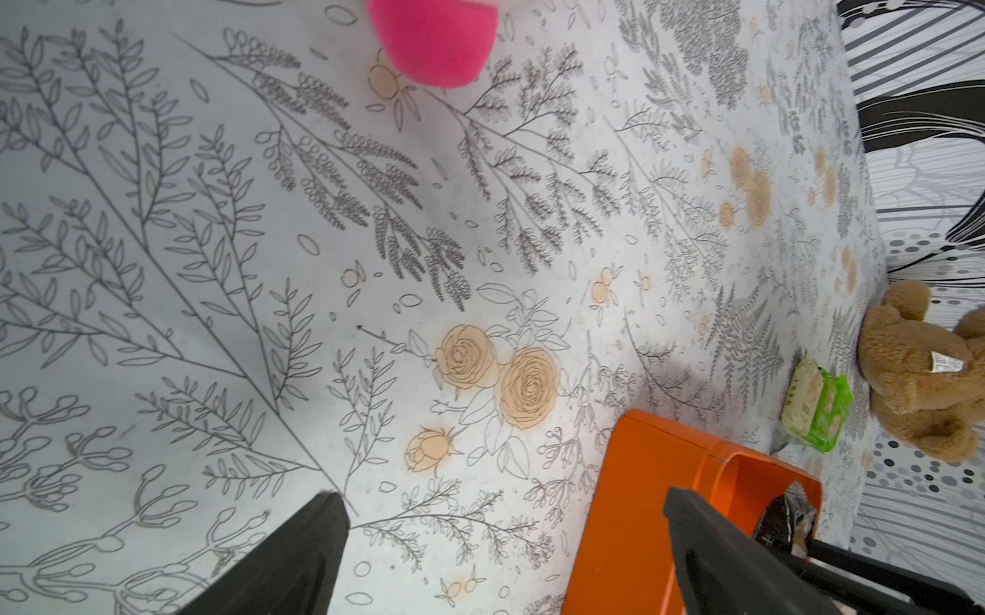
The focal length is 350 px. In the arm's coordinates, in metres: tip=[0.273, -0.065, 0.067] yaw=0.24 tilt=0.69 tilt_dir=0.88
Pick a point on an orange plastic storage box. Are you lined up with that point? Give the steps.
Orange plastic storage box: pixel (662, 455)
Where the gripper would land if lowered straight down: (418, 428)
Gap right in the image ~ 0.122 m
Gap up in the image ~ -0.031 m
Image right, in the arm's axes = (cos(yaw), sin(yaw)) = (cos(0.24), sin(0.24)) = (0.971, 0.238)
Image up, in the arm's axes = (-sin(yaw), cos(yaw)) = (-0.238, 0.971)
Move = gap right * image right + gap up * image up = 0.122 * (0.971, 0.238) + (-0.031) * (-0.238, 0.971) = (0.126, -0.001) m
Goal = tip + move = (0.273, -0.065) + (0.126, -0.001) = (0.399, -0.066) m
Distance to move = sqrt(0.126**2 + (-0.001)**2) = 0.126 m
Lined up (within 0.02 m)? 0.126 >= 0.02, so no
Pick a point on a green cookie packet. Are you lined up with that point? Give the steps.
Green cookie packet: pixel (819, 393)
Where the gripper would land if lowered straight down: (418, 428)
Gap right in the image ~ 0.437 m
Gap up in the image ~ -0.058 m (as if seen from straight overhead; perspective puts the point's pixel above the landing spot)
Image right, in the arm's axes = (cos(yaw), sin(yaw)) = (cos(0.24), sin(0.24)) = (0.971, 0.238)
Image up, in the arm's axes = (-sin(yaw), cos(yaw)) = (-0.238, 0.971)
Move = gap right * image right + gap up * image up = 0.437 * (0.971, 0.238) + (-0.058) * (-0.238, 0.971) = (0.438, 0.048) m
Goal = tip + move = (0.273, -0.065) + (0.438, 0.048) = (0.711, -0.017) m
Distance to move = sqrt(0.438**2 + 0.048**2) = 0.441 m
Lined up (within 0.02 m)? 0.441 >= 0.02, so no
